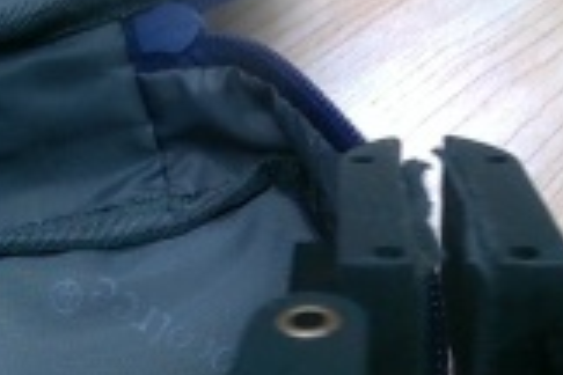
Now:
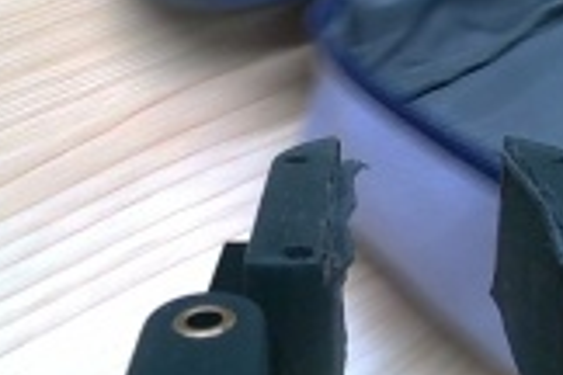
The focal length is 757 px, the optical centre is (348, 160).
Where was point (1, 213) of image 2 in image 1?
out of view
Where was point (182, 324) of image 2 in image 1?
on the gripper
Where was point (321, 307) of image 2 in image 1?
on the gripper
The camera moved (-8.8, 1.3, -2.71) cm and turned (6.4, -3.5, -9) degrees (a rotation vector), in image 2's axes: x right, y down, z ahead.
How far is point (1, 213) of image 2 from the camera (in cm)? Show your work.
Same point in image 1: out of view, so can't triangulate
Estimated depth: about 18.2 cm
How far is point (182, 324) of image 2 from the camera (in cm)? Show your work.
Same point in image 1: it moves with the camera, so can't triangulate
Estimated depth: about 7.1 cm
